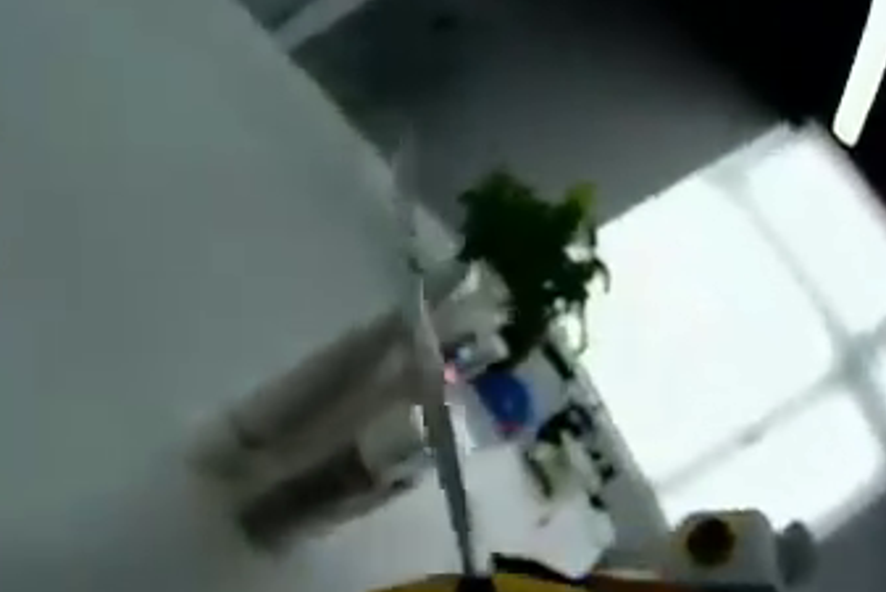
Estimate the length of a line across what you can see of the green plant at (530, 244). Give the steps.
True span ≈ 30.4 cm
Endpoints: (520, 183), (546, 331)
Span in pixels = √((546 − 520)² + (331 − 183)²) = 150 px
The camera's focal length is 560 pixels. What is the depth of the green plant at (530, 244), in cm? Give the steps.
Depth = focal length × true span / span in pixels = 560 × 30.4 / 150 = 113.5 cm
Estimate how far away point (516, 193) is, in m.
1.10
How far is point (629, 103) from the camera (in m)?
2.56
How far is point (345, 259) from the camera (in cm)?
70.8
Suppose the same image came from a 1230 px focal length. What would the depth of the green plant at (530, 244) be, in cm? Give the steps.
Depth = focal length × true span / span in pixels = 1230 × 30.4 / 150 = 249.3 cm
